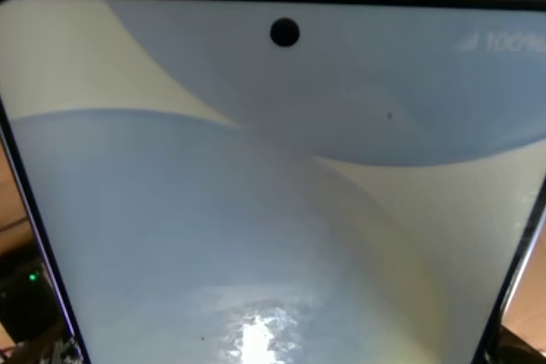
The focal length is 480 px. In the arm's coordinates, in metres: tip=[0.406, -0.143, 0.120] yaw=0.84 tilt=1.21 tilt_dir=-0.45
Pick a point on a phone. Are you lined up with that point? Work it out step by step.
Phone: at (289, 132)
Going straight down, the gripper lands at: (284, 344)
Gap right in the image ≈ 0.023 m
Gap up in the image ≈ 0.034 m
Image right, in the arm's axes = (cos(yaw), sin(yaw)) = (cos(0.84), sin(0.84)) = (0.667, 0.745)
Image up, in the arm's axes = (-sin(yaw), cos(yaw)) = (-0.745, 0.667)
Move = gap right · image right + gap up · image up = 0.023 · (0.667, 0.745) + 0.034 · (-0.745, 0.667) = (-0.010, 0.040) m
Target = tip + move = (0.406, -0.143) + (-0.010, 0.040) = (0.396, -0.103) m
Length of the move = √((-0.010)² + 0.040²) = 0.041 m
Lined up (within 0.02 m)? 0.041 ≥ 0.02, so no
